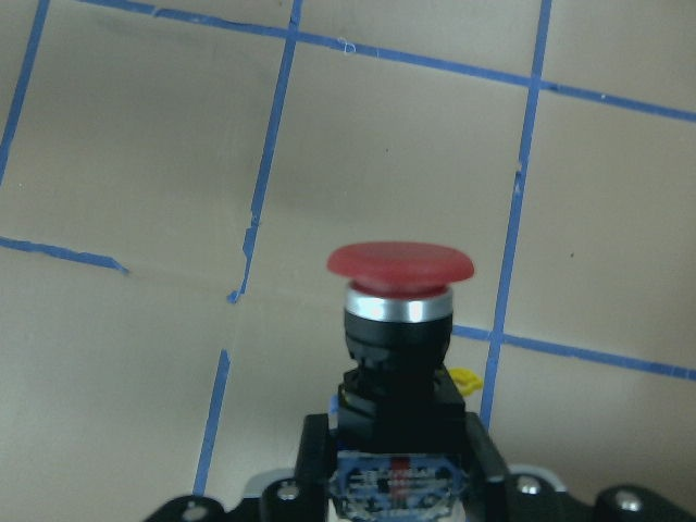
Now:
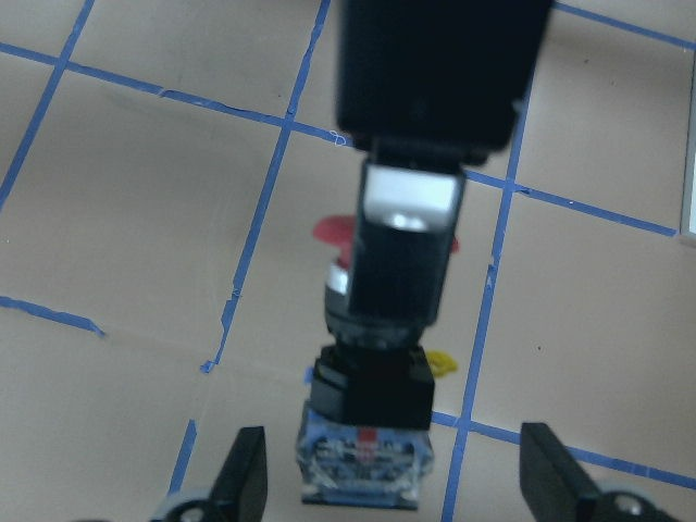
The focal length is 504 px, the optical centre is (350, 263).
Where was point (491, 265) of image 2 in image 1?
[518, 172]
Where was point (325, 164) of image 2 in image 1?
[336, 77]
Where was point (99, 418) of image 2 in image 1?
[133, 352]
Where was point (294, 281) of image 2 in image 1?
[313, 204]
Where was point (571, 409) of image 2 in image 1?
[607, 315]
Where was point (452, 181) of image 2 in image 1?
moved
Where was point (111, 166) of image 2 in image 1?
[112, 98]
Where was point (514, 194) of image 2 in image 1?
[541, 92]
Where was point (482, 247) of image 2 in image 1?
[509, 153]
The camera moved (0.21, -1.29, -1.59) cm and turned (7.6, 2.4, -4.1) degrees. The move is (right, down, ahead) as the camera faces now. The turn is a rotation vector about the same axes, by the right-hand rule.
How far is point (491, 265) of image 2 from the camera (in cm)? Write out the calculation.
In image 1: (518, 172)
Lens distortion: small
With the camera's turn undone = (518, 172) rotated by (-7.6, -2.4, 4.1) degrees = (496, 252)
Disparity in y = 252 - 265 = -13 px
Pixels from centre = 252 - 263 = -11 px
Depth = (focal length * move down - pixels from centre * move ahead) / disparity = (504 * (-1.29) - (-11) * (-1.59)) / (-13) = (-650.16 - 17.49) / (-13) = -667.65 / (-13) = 51.4 cm
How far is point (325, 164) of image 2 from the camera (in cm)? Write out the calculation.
In image 1: (336, 77)
Lens distortion: small
With the camera's turn undone = (336, 77) rotated by (-7.6, -2.4, 4.1) degrees = (326, 148)
Disparity in y = 148 - 164 = -16 px
Pixels from centre = 148 - 263 = -115 px
Depth = (focal length * move down - pixels from centre * move ahead) / disparity = (504 * (-1.29) - (-115) * (-1.59)) / (-16) = (-650.16 - 182.85) / (-16) = -833.01 / (-16) = 52.1 cm
